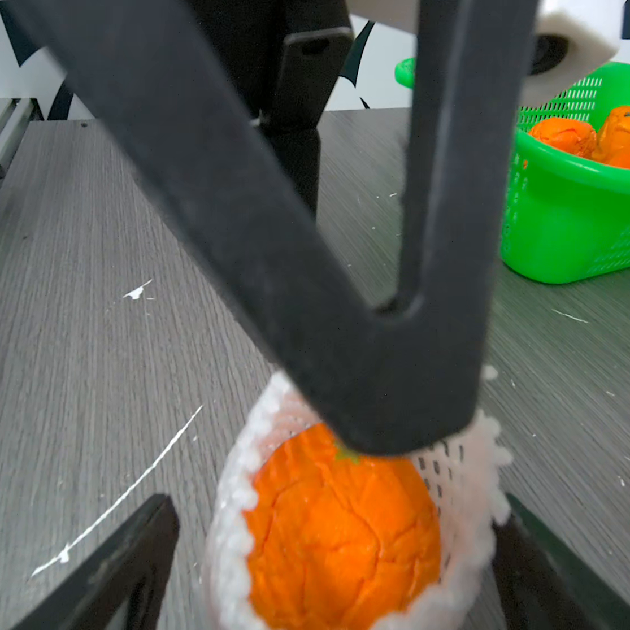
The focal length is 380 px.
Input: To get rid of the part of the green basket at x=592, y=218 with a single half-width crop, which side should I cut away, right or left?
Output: right
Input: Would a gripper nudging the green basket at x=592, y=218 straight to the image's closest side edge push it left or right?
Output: right
